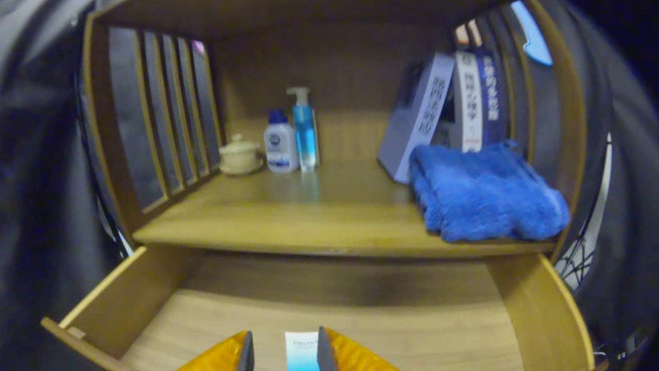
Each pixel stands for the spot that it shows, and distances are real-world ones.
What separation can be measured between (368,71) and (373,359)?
0.574 metres

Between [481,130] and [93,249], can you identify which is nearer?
[481,130]

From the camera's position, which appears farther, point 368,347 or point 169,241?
point 169,241

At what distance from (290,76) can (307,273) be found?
0.458 metres

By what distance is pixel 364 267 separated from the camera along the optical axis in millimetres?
401

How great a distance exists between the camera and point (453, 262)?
39.7 cm

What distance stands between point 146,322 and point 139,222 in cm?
16.7

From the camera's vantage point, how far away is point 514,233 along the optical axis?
0.239 meters

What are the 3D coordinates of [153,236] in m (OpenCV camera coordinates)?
(-0.221, 0.068, 0.287)

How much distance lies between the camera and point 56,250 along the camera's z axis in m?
0.431

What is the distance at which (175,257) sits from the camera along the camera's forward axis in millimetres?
354

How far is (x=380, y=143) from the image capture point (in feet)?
1.925

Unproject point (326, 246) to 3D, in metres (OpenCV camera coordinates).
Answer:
(-0.002, 0.068, 0.261)

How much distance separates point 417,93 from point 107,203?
0.834 m

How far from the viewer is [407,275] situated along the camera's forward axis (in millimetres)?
377

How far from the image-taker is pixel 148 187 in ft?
1.965

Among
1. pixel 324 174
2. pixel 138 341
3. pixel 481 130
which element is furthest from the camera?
pixel 324 174
